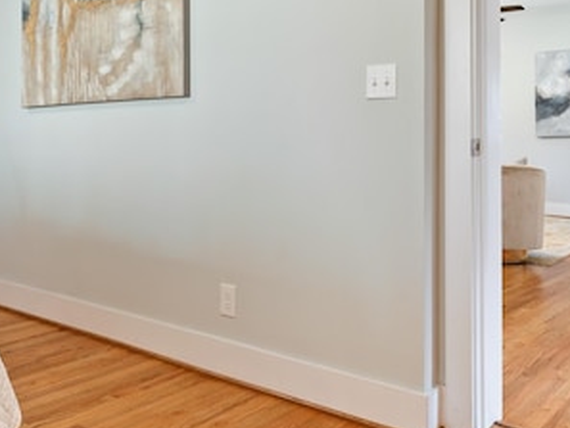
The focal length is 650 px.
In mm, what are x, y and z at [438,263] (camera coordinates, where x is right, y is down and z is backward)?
(479, 150, -2118)

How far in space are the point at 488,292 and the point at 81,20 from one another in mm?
2126

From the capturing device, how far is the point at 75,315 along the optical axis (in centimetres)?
313

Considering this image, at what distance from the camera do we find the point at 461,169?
2043mm

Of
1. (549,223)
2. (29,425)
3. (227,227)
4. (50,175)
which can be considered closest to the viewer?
(29,425)

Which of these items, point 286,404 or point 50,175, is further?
point 50,175

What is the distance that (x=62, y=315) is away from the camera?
10.5 feet

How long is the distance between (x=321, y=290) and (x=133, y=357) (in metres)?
0.97

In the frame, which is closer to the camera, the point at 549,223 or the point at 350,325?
the point at 350,325

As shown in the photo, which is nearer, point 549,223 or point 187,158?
point 187,158

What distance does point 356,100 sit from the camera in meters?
2.16

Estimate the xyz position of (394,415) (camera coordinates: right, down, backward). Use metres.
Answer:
(0.34, 0.62, -2.14)

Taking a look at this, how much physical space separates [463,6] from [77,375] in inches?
76.8

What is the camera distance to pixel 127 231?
2.90 meters

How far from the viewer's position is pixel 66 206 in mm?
3161

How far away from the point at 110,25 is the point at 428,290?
1787 mm

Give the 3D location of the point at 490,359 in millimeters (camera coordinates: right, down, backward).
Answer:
(637, 448, -2148)

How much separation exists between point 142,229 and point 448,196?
1370 millimetres

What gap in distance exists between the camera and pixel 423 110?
203 cm

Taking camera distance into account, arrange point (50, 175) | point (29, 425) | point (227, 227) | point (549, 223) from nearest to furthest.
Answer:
point (29, 425) → point (227, 227) → point (50, 175) → point (549, 223)

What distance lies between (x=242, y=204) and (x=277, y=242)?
21 centimetres

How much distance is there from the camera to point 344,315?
2.25 metres

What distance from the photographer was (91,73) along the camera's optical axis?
9.60 ft
